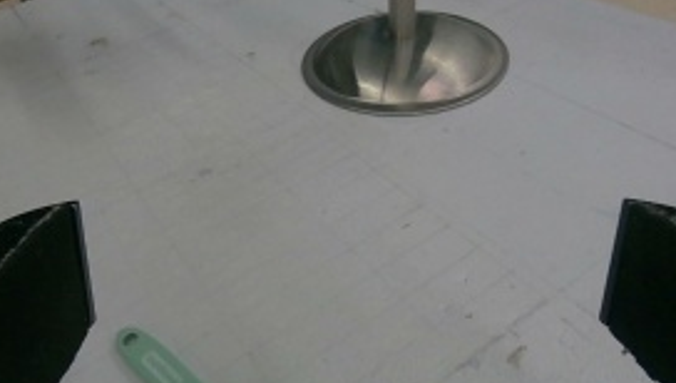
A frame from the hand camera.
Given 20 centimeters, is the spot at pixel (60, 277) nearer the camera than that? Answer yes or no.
yes
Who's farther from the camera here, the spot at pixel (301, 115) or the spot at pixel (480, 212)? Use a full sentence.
Of the spot at pixel (301, 115) and the spot at pixel (480, 212), the one sitting further away is the spot at pixel (301, 115).
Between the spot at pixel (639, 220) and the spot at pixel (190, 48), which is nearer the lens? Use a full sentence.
Comparing the spot at pixel (190, 48) with the spot at pixel (639, 220), the nearer to the camera is the spot at pixel (639, 220).
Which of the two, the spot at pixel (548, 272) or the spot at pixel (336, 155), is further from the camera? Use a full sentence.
Of the pair the spot at pixel (548, 272) and the spot at pixel (336, 155), the one farther out is the spot at pixel (336, 155).
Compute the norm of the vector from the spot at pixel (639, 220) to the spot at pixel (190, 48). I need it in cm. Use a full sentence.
The real-world distance between the spot at pixel (639, 220) and the spot at pixel (190, 48) is approximately 42.2 centimeters.
